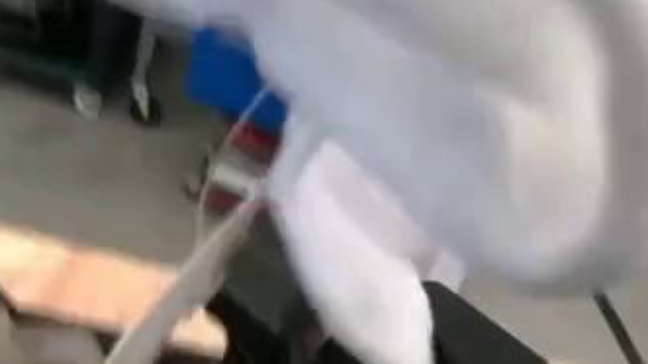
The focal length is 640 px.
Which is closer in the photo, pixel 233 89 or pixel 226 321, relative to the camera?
pixel 226 321

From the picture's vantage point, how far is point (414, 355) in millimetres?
75

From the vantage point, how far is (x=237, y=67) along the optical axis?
188.8 cm

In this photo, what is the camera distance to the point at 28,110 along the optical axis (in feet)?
7.283

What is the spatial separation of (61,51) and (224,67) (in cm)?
85.8

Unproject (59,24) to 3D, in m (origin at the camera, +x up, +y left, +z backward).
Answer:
(0.600, 1.004, -2.455)

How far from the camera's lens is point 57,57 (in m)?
2.366

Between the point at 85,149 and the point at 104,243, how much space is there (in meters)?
0.497

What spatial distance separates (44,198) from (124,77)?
2.661 feet

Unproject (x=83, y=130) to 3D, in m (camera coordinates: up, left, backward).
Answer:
(0.178, 0.825, -2.210)

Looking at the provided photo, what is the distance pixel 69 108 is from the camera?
2.313 m

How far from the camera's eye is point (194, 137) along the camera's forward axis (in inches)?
94.17

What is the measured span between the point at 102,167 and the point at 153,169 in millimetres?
162

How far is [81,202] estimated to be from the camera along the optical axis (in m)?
1.869

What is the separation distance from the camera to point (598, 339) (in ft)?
6.843

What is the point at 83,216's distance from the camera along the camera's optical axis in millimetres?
1819

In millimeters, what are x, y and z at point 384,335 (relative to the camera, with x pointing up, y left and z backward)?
(-19, -8, -78)

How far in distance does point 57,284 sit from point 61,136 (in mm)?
1712

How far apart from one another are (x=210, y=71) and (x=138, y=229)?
50.9 cm
